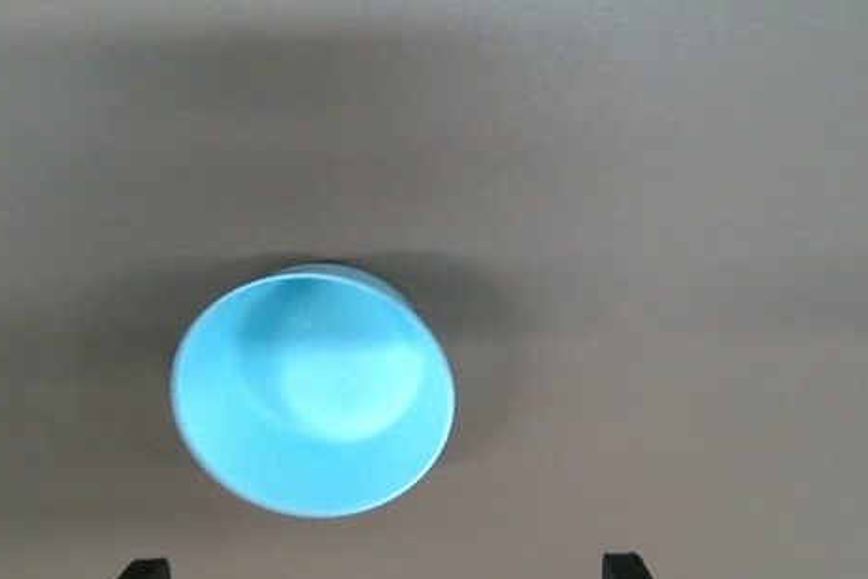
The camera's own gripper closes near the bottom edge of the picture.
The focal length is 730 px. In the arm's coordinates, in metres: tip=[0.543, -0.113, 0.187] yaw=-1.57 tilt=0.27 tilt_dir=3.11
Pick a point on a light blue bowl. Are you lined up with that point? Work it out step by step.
Light blue bowl: at (314, 397)
Where the gripper would land: (409, 312)
Error right in the picture ≈ -0.049 m
Error up in the picture ≈ -0.060 m
Picture right, in the arm's axes = (cos(yaw), sin(yaw)) = (cos(-1.57), sin(-1.57)) = (0.001, -1.000)
Picture up, in the arm's axes = (-sin(yaw), cos(yaw)) = (1.000, 0.001)
Move = error right * picture right + error up * picture up = -0.049 * (0.001, -1.000) + (-0.060) * (1.000, 0.001) = (-0.060, 0.049) m
Target = tip + move = (0.543, -0.113) + (-0.060, 0.049) = (0.483, -0.064) m
Distance to move = sqrt((-0.060)^2 + 0.049^2) = 0.077 m
Lined up (within 0.02 m)? 0.077 >= 0.02, so no
